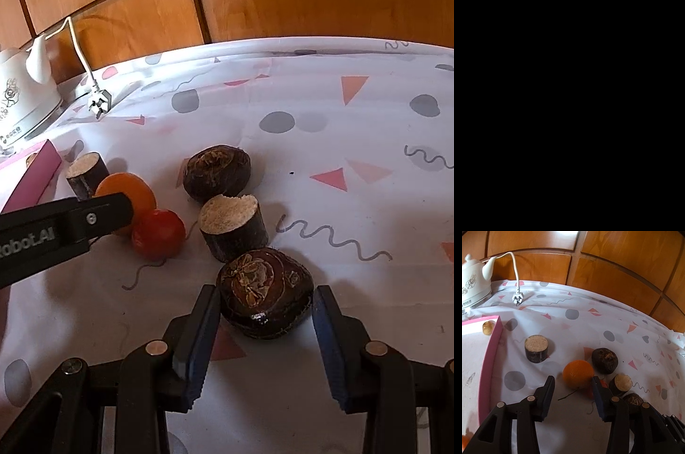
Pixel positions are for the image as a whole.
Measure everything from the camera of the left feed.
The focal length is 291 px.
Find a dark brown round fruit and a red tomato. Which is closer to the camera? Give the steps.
Dark brown round fruit: at (265, 294), depth ≈ 11.7 cm
Red tomato: at (158, 232), depth ≈ 15.0 cm
Comparison: 11.7 < 15.0
Closer: dark brown round fruit
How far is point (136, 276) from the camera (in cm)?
15.0
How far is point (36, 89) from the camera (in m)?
0.326
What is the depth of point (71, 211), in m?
0.099
